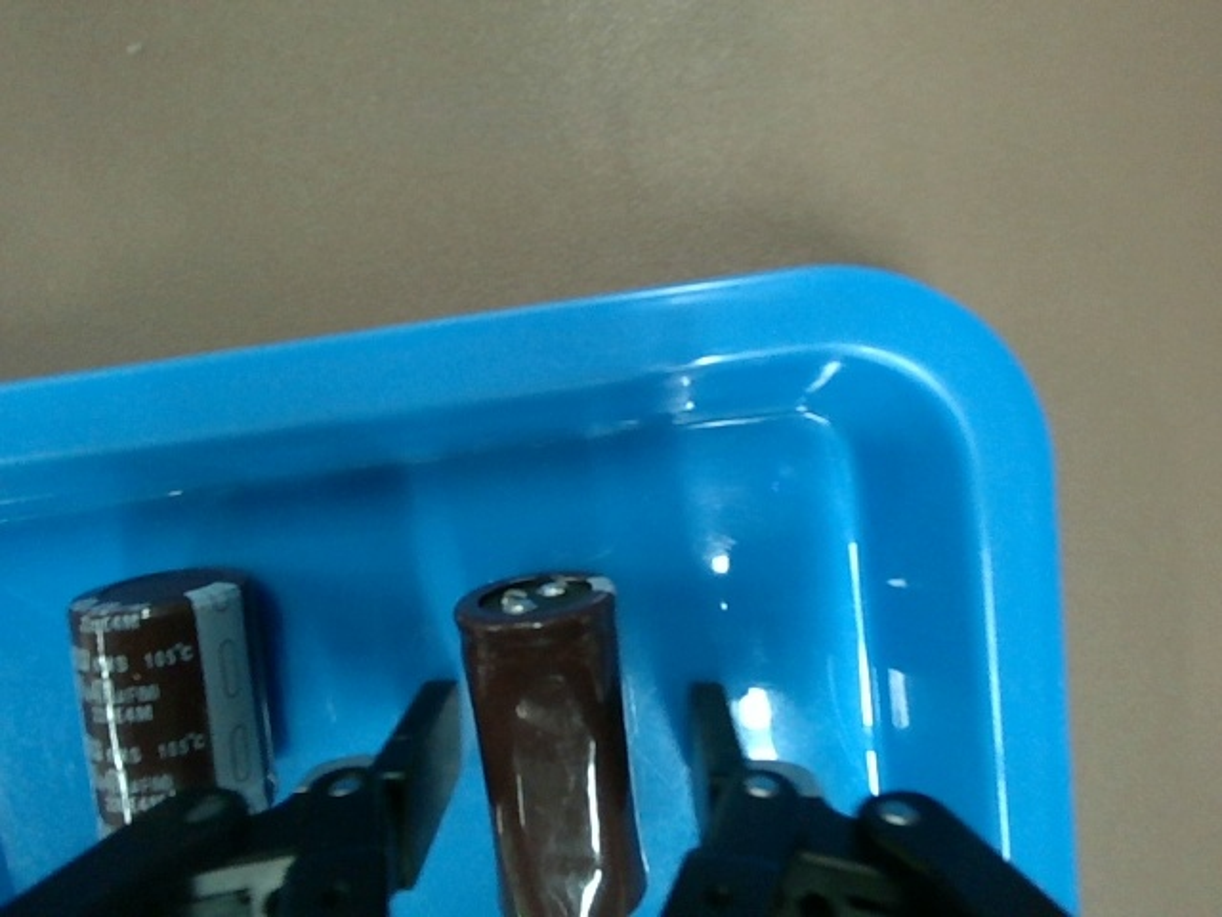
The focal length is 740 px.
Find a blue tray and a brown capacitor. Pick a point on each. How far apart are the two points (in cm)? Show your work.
Blue tray: at (953, 497), depth ≈ 12.3 cm
Brown capacitor: at (550, 746), depth ≈ 12.0 cm
Gap across the image ≈ 7.8 cm
Depth gap = 12.3 - 12.0 = 0.3 cm
Distance = sqrt(gap across the image^2 + depth gap^2) = sqrt(7.8^2 + 0.3^2) = 7.8 cm
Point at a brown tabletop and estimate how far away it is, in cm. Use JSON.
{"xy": [480, 153], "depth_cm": 14.1}
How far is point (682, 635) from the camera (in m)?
0.152
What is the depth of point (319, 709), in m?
0.156
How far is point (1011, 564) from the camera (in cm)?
11.9
